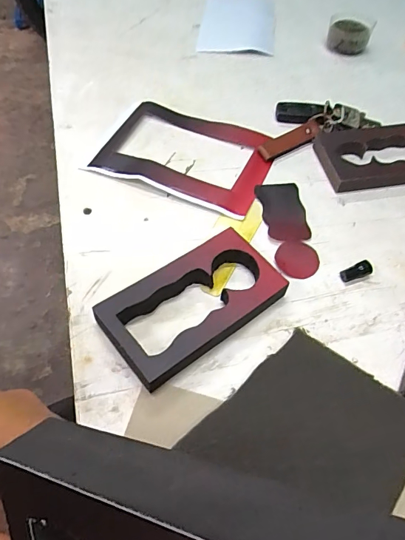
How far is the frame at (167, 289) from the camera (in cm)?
35.2
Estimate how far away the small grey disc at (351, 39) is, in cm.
58.0
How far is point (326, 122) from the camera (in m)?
0.481
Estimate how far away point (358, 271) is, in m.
0.374
